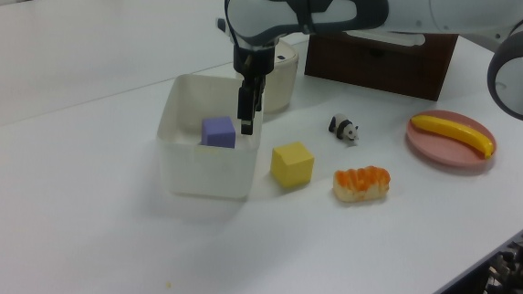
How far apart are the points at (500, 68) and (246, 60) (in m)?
0.470
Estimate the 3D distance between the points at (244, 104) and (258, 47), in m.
0.104
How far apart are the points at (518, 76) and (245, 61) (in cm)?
49.5
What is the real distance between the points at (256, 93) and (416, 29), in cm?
36.9
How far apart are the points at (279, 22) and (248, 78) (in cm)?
22.6
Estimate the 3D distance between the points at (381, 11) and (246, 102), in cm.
34.8
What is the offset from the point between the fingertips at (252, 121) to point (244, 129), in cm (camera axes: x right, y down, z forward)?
-1.3, 1.1, -5.6
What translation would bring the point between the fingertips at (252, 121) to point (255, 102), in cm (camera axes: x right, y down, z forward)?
0.7, -3.7, -6.7
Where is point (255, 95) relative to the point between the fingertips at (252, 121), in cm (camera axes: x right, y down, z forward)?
0.7, -5.0, -6.3
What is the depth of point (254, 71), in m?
0.974
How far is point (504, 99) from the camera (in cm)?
60.0
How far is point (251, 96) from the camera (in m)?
0.961
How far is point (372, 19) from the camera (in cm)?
69.9
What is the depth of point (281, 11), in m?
0.763
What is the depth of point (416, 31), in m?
0.715
